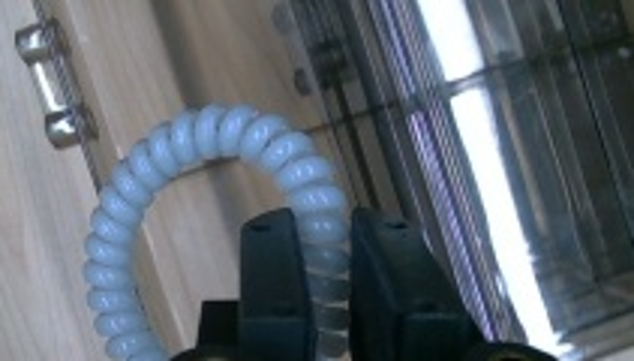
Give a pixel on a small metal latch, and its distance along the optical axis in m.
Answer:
(43, 85), 0.178 m

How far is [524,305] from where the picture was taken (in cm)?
18.1

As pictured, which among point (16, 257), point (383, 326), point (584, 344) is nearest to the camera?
point (383, 326)

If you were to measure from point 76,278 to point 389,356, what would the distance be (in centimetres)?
21.0

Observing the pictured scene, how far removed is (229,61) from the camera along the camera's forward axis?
10.52 inches

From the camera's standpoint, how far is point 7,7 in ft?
0.84

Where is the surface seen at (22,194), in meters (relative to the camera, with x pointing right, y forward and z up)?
(-0.119, 0.255, -0.005)

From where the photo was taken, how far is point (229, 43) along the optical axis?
267 millimetres

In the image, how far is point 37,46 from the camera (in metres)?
0.18

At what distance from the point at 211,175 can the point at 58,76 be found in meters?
0.10

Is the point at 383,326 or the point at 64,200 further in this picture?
the point at 64,200

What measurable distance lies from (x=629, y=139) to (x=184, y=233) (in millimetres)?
186

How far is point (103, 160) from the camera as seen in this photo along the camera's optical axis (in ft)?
0.85

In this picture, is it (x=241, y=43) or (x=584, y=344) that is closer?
(x=584, y=344)

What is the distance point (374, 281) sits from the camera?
0.09m

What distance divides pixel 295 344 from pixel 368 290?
17 millimetres

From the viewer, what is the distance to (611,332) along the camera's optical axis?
0.18 meters

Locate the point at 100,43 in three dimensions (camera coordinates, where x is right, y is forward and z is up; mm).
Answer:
(-88, 261, 55)
